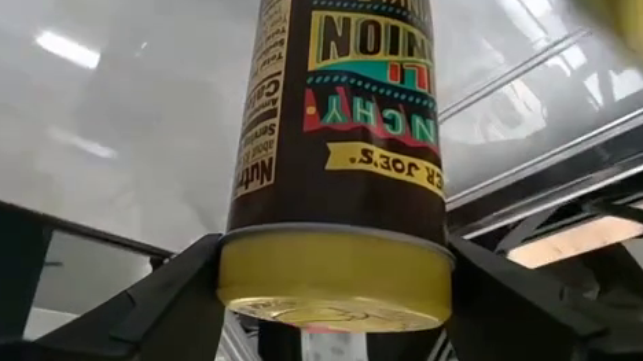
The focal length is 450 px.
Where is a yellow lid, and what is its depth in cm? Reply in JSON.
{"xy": [334, 282], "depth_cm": 7.9}
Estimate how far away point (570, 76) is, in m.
0.23
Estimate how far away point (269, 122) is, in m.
0.10
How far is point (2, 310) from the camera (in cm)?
156.7
